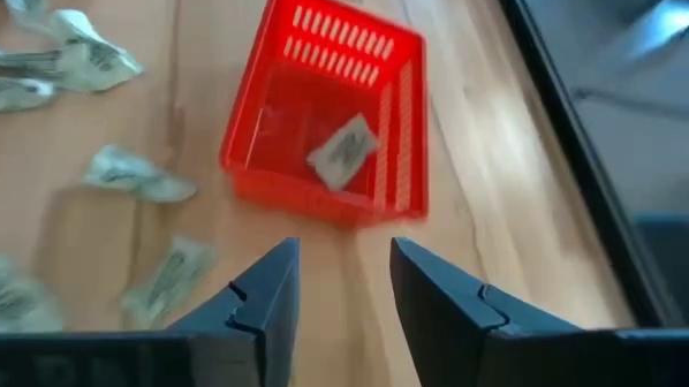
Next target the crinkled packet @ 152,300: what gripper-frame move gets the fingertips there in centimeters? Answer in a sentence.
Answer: The gripper-frame move from the fingertips to the crinkled packet @ 152,300 is 9.5 cm left, 6.2 cm down and 6.4 cm forward.
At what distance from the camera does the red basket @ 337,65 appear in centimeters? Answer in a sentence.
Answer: The camera is separated from the red basket by 29.1 cm.
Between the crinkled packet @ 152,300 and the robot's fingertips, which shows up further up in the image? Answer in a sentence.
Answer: In the image, the robot's fingertips appear further up.
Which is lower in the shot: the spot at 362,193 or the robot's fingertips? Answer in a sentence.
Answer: The robot's fingertips are lower in the shot.
